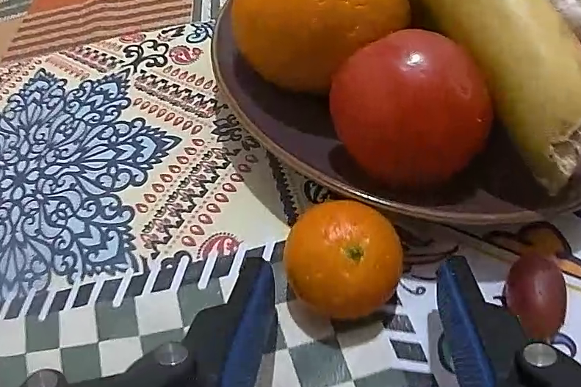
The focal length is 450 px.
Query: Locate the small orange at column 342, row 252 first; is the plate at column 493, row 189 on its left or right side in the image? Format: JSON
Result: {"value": "right"}
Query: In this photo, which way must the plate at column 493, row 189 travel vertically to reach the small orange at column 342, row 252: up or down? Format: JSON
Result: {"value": "down"}
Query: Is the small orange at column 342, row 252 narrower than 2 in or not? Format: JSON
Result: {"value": true}
